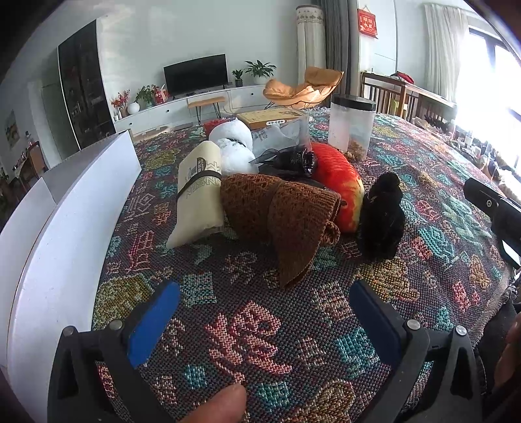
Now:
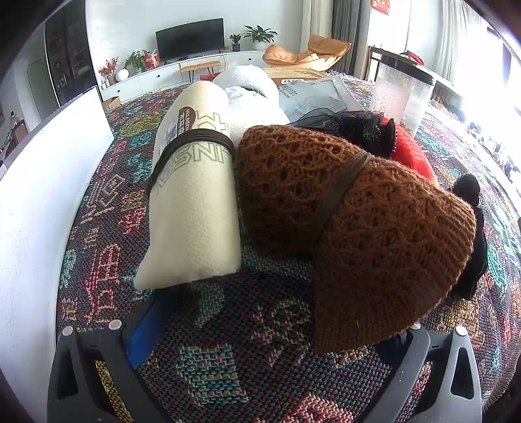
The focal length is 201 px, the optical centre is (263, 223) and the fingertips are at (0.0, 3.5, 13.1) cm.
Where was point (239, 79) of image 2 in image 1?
[226, 133]
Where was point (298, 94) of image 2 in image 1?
[268, 137]
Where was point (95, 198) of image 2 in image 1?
[134, 207]
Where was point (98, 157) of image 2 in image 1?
[132, 182]
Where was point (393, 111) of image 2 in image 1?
[341, 139]
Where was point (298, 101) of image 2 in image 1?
[266, 143]
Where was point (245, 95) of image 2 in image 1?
[229, 145]
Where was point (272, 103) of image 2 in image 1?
[244, 148]
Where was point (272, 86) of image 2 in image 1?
[248, 136]
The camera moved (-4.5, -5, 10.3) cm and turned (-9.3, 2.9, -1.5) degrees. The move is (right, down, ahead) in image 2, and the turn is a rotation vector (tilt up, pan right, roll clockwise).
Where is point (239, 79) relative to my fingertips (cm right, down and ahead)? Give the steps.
Match in image 1: (226, 133)
Lens distortion: large, but it has little effect on this depth
Corrected for the turn = (226, 133) rotated by (9.3, -2.9, 1.5) degrees = (214, 88)
Shift in x = 214 - 239 = -25 px
Pixels from centre = 214 - 263 = -49 px
Depth = (focal length * move right - pixels from centre * move ahead) / shift = (201 * (-4.5) - (-49) * 10.3) / (-25) = (-904.5 - (-504.7)) / (-25) = -399.8 / (-25) = 16.0 cm
Right of the camera ~ -2.4 cm
Down from the camera ~ -14.3 cm
From the fingertips = (right, down, depth) - fingertips = (-2.4, -14.3, 16.0) - (0.0, 3.5, 13.1) = (-2.4, -17.8, 2.9) cm
Between the fingers? no
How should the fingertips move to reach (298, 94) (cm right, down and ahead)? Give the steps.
Match in image 1: (268, 137)
Lens distortion: too large to triangulate
Depth ~ 20.4 cm
Right of the camera ~ 4.2 cm
Down from the camera ~ -15.7 cm
From the fingertips = (right, down, depth) - fingertips = (4.2, -15.7, 20.4) - (0.0, 3.5, 13.1) = (4.2, -19.2, 7.3) cm
Between the fingers? no
